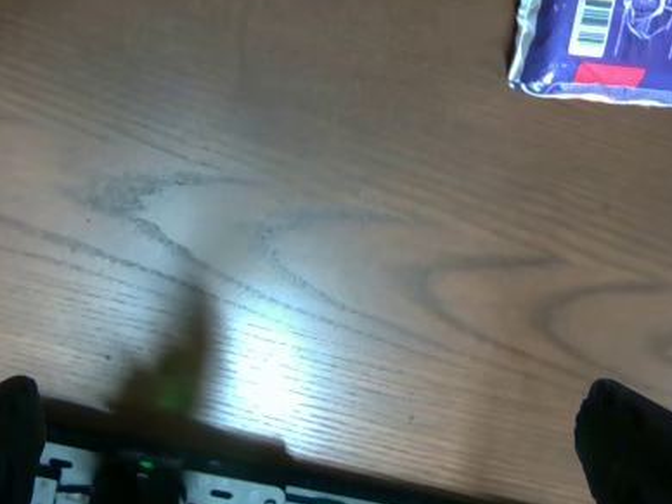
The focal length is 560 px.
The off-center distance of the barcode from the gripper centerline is one hundred fifty-three millimetres to the right.
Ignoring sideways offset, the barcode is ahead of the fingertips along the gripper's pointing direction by two hundred forty millimetres.
